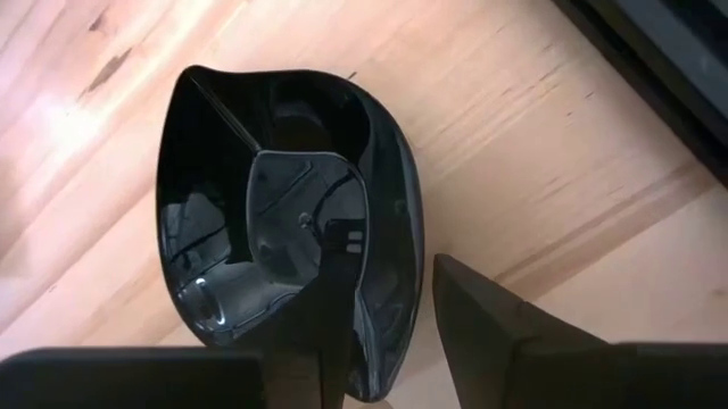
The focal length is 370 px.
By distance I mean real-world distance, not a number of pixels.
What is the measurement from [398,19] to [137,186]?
117mm

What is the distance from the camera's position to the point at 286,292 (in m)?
0.12

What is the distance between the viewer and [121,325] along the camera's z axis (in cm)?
15.2

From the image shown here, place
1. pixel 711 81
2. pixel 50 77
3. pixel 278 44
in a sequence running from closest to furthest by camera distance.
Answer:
pixel 711 81 → pixel 278 44 → pixel 50 77

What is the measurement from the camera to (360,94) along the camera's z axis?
97 mm

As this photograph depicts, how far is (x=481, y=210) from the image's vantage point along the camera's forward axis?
0.365 ft

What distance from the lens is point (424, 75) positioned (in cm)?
11.3

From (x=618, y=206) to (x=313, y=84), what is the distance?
0.09m

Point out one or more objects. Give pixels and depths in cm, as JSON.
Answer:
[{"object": "glossy black teardrop plate", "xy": [284, 227], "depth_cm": 11.7}, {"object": "black rail", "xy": [671, 68], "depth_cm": 8.3}]

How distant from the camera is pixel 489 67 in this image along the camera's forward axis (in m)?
0.11

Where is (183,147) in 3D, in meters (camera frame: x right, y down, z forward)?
(-0.054, -0.018, 0.112)

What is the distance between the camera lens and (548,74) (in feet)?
0.34

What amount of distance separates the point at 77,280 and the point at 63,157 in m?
0.05

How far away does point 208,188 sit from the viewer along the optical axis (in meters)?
0.12

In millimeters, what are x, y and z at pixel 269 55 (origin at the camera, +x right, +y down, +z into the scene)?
(-32, -53, 127)

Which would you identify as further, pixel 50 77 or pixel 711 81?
pixel 50 77

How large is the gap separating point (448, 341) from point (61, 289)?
0.17m

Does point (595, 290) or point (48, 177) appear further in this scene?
point (48, 177)
